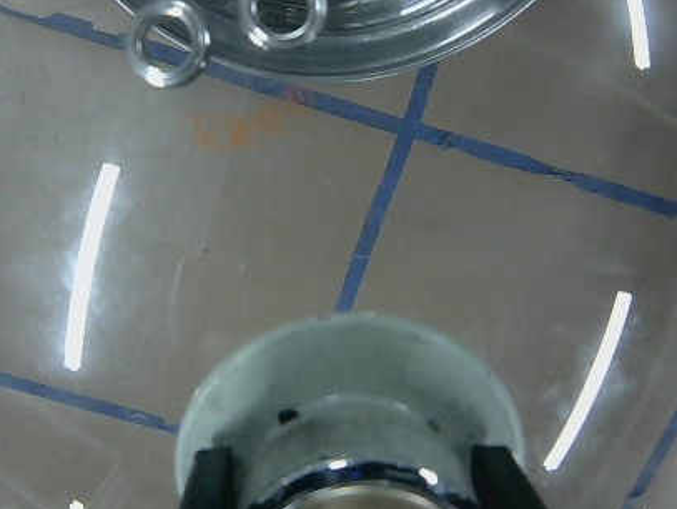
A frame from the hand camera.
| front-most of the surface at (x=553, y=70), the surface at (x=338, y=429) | surface at (x=338, y=429) |
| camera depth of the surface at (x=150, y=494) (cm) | 53.3 |
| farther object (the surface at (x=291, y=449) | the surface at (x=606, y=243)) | surface at (x=606, y=243) |
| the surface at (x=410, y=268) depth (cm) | 48.4 |
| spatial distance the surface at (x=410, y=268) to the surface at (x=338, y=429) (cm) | 34.5 |
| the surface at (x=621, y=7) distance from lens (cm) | 43.2 |
